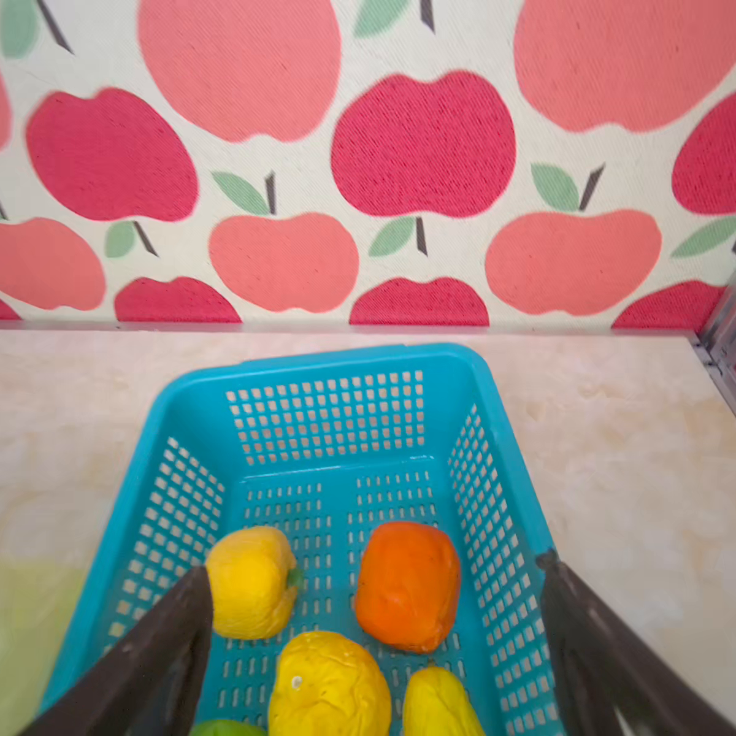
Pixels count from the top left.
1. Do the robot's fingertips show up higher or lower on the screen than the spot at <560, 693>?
higher
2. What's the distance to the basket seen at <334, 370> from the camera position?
about 340 millimeters
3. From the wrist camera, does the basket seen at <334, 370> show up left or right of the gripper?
left
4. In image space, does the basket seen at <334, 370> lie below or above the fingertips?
above
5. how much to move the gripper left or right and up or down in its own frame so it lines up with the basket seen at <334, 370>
29 millimeters left, then 79 millimeters down
